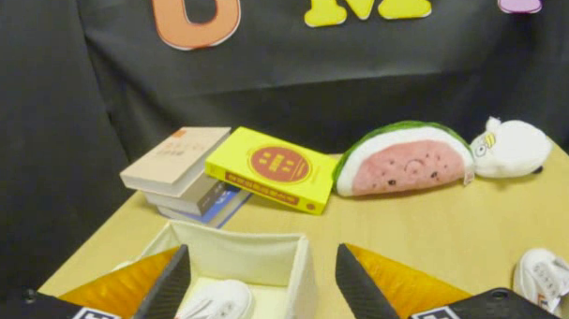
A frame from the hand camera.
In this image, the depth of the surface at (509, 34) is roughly 62 centimetres.
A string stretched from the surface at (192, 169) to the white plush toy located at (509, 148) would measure 68 centimetres.
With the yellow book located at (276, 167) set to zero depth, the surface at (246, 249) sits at -24 centimetres.
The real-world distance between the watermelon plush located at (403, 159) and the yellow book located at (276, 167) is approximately 26 centimetres.
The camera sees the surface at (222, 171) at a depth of 62 centimetres.
